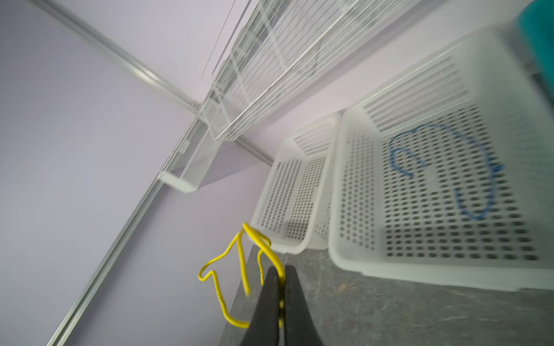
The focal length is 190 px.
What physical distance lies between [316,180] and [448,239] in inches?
13.71

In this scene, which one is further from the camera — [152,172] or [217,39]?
[152,172]

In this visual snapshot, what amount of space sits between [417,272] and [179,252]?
66.5cm

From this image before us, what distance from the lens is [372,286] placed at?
0.344 meters

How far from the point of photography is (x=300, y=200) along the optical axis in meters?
0.617

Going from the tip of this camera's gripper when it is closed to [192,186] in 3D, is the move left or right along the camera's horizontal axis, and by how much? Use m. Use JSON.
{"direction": "left", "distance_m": 0.250}

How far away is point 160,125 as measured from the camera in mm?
683

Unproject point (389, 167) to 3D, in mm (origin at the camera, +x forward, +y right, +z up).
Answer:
(421, 236, -3)

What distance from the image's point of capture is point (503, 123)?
0.927 ft

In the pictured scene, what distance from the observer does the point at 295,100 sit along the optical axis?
1.886 ft

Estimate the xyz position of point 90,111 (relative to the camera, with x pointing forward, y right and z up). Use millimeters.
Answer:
(578, -567, 154)

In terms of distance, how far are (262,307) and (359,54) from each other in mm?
474

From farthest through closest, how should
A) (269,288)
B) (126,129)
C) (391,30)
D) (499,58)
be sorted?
1. (126,129)
2. (391,30)
3. (499,58)
4. (269,288)

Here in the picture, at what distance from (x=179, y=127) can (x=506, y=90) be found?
0.815 metres

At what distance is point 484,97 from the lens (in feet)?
1.087

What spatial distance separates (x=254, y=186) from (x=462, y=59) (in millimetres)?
720

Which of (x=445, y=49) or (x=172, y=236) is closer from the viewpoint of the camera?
(x=445, y=49)

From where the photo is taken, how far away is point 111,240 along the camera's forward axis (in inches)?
21.89

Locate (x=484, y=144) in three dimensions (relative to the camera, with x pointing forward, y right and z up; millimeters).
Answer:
(308, 324, 33)

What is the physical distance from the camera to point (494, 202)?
26.7 cm

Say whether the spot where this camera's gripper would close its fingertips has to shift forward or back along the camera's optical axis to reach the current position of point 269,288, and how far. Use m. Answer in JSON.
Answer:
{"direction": "back", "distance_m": 0.018}

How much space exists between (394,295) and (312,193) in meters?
0.308

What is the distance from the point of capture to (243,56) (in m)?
0.481

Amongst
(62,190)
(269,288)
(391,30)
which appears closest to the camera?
(269,288)

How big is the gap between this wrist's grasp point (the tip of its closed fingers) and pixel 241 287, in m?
0.667

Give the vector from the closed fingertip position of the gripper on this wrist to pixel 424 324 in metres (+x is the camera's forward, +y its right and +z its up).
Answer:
(0.175, 0.200, -0.156)

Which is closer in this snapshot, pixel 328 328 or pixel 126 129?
pixel 328 328
